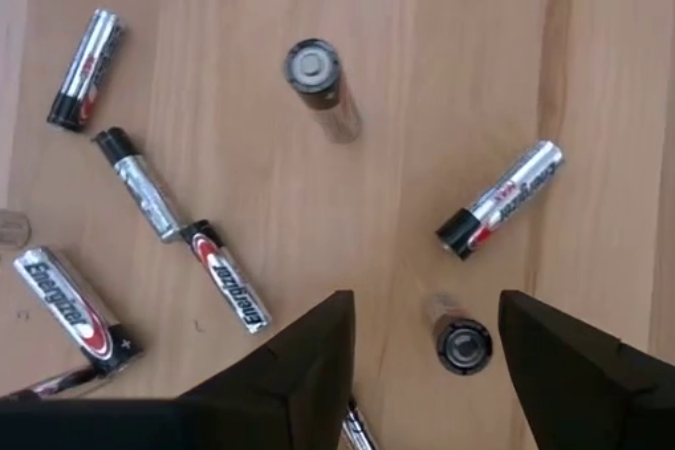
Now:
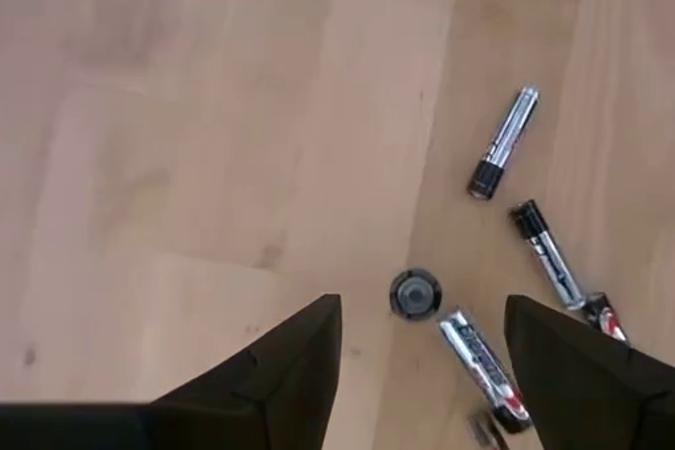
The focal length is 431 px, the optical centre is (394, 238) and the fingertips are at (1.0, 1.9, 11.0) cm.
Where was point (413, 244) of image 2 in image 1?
[12, 187]
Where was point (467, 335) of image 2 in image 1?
[37, 273]
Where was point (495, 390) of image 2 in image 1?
[68, 330]
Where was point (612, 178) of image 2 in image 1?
[217, 99]
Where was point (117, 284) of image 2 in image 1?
out of view
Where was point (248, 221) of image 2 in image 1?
out of view
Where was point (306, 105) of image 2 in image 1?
out of view
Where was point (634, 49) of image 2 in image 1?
out of view
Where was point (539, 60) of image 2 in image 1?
out of view
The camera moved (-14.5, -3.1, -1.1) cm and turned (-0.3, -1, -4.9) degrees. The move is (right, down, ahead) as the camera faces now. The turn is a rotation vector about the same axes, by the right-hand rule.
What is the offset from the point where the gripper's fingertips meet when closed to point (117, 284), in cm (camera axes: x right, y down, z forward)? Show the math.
Match in image 1: out of view, so can't triangulate
Depth by eye ≈ 15.0 cm
Right of the camera ≈ -9.8 cm
Down from the camera ≈ 1.6 cm
From the fingertips = (right, down, depth) − fingertips = (-9.8, 1.6, 15.0) − (1.0, 1.9, 11.0) = (-10.8, -0.3, 4.0) cm
Would the fingertips close on that exact spot? no
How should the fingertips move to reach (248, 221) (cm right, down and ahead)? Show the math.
Match in image 1: out of view, so can't triangulate
Depth by eye ≈ 15.2 cm
Right of the camera = (x − centre x) × depth / focal length = (248 − 394) × 15.2 / 431 = -5.1 cm
Down from the camera = (y − centre y) × depth / focal length = (221 − 238) × 15.2 / 431 = -0.6 cm
From the fingertips = (right, down, depth) − fingertips = (-5.1, -0.6, 15.2) − (1.0, 1.9, 11.0) = (-6.1, -2.5, 4.2) cm
Would the fingertips close on that exact spot? no
